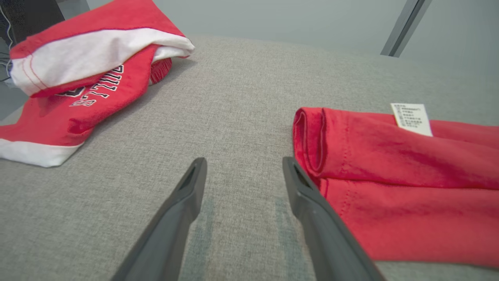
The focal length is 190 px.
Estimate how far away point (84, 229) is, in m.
0.11
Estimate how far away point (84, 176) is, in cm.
13.6
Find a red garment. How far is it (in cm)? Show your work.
Position in the image: (407, 184)
Edge pixels: (392, 259), (400, 128)
Span in the image = sqrt((400 - 392)^2 + (259 - 128)^2) = 131 px
Actual span ≈ 8.4 cm
Depth = focal length * actual span / span in the image = 190 * 8.4 / 131 = 12.2 cm
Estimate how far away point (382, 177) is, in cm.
13.1
